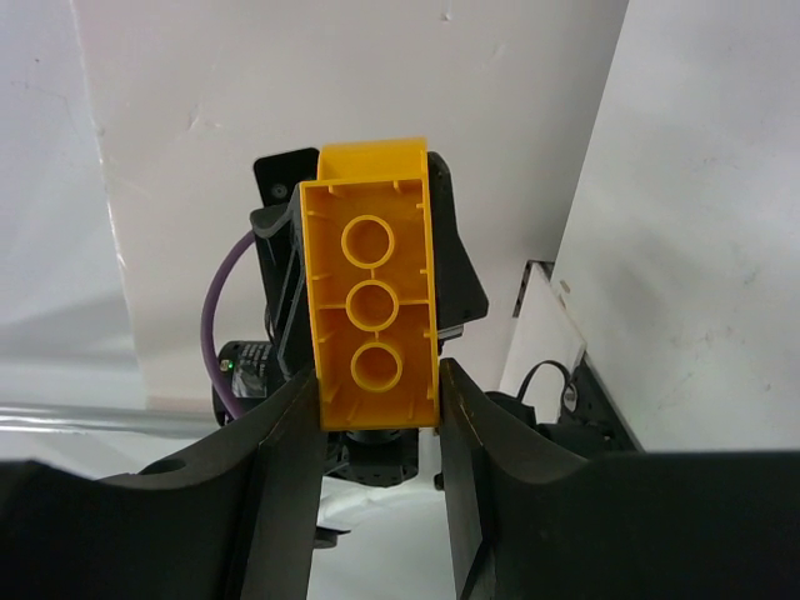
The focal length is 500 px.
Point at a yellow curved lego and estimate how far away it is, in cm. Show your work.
Pixel: (368, 234)
Opposite edges: (362, 143), (379, 428)
Apparent span = sqrt((379 - 362)^2 + (428 - 143)^2) = 286 px
True span: about 7.7 cm
Distance = focal length * true span / apparent span = 500 * 7.7 / 286 = 13.5 cm
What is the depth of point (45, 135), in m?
0.574
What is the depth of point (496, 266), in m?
0.685
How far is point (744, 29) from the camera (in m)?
0.308
